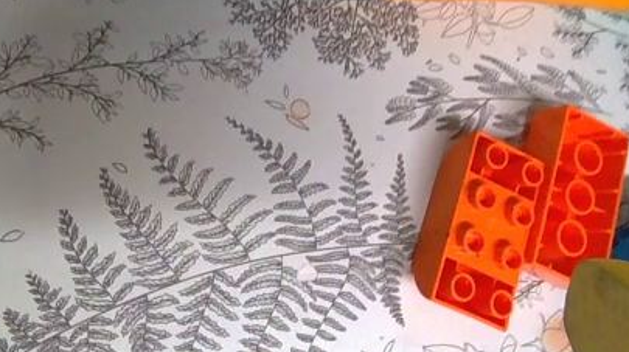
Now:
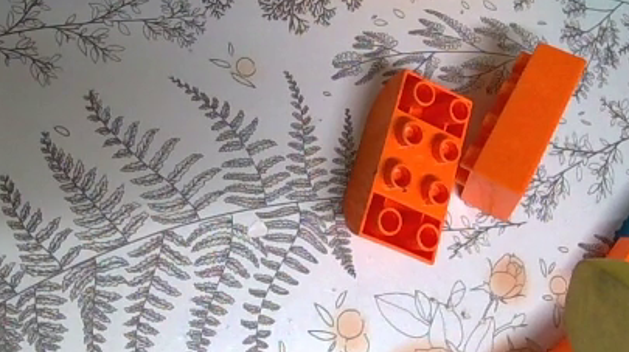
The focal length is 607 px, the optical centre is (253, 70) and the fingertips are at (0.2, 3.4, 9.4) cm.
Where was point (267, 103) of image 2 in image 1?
[320, 146]
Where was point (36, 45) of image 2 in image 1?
[98, 82]
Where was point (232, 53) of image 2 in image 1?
[287, 95]
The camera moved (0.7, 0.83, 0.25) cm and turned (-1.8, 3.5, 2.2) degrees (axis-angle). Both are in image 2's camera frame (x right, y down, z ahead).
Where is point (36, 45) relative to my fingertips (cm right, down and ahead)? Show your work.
In image 1: (98, 82)
Lens distortion: small
Corrected for the turn = (98, 82) rotated by (1.8, -3.5, -2.2) degrees = (58, 70)
Parallax in y = 70 - 45 = 25 px
Pixels from centre = 70 - 70 = 0 px
Depth = (focal length * move down - pixels from centre * move ahead) / parallax = (607 * 0.83 - 0 * 0.25) / 25 = (503.81 - 0) / 25 = 503.81 / 25 = 20.2 cm
Right of the camera = (x - centre x) * depth / focal length = (36 - 253) * 20.2 / 607 = -7.2 cm
Down from the camera = (y - centre y) * depth / focal length = (45 - 70) * 20.2 / 607 = -0.8 cm
From the fingertips = (right, down, depth) - fingertips = (-7.2, -0.8, 20.2) - (0.2, 3.4, 9.4) = (-7.4, -4.2, 10.8) cm
Between the fingers? no
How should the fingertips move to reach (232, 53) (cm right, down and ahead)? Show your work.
In image 1: (287, 95)
Lens distortion: small
Corrected for the turn = (287, 95) rotated by (1.8, -3.5, -2.2) degrees = (250, 75)
Parallax in y = 75 - 53 = 22 px
Pixels from centre = 75 - 70 = 5 px
Depth = (focal length * move down - pixels from centre * move ahead) / parallax = (607 * 0.83 - 5 * 0.25) / 22 = (503.81 - 1.25) / 22 = 502.56 / 22 = 22.8 cm
Right of the camera = (x - centre x) * depth / focal length = (232 - 253) * 22.8 / 607 = -0.8 cm
Down from the camera = (y - centre y) * depth / focal length = (53 - 70) * 22.8 / 607 = -0.6 cm
From the fingertips = (right, down, depth) - fingertips = (-0.8, -0.6, 22.8) - (0.2, 3.4, 9.4) = (-1.0, -4.0, 13.4) cm
Between the fingers? no
